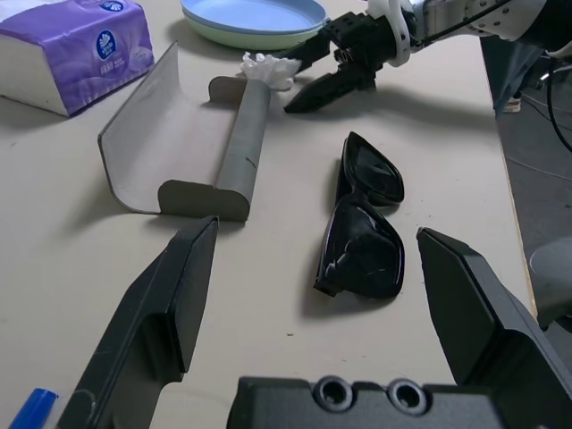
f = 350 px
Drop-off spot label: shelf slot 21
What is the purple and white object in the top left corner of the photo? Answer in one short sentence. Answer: It is a pack of tissues.
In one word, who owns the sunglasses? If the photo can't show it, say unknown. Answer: Unknown
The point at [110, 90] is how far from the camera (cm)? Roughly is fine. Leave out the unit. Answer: 33
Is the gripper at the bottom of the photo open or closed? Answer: It is open.
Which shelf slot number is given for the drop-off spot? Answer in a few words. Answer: Shelf slot 21
